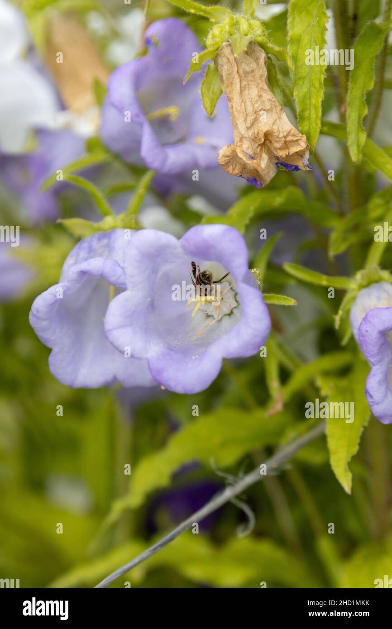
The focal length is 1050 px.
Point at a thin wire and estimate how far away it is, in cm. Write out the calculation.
Position in the image: (219, 501)
Endpoints: (97, 587), (323, 425)
Span in pixels = sqrt((323 - 97)^2 + (587 - 425)^2) = 278 px
Real span ≈ 9.0 cm
Depth = focal length * real span / span in pixels = 1050 * 9.0 / 278 = 34.0 cm
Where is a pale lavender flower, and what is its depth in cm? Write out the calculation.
Position in the image: (179, 324)
Endpoints: (182, 392), (193, 227)
Span in pixels = sqrt((193 - 182)^2 + (392 - 227)^2) = 165 px
Real span ≈ 4.8 cm
Depth = focal length * real span / span in pixels = 1050 * 4.8 / 165 = 30.5 cm
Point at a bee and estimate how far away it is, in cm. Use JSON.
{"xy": [204, 277], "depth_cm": 32.6}
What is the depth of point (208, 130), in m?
0.36
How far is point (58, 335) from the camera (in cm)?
32.5
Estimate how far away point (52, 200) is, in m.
0.47
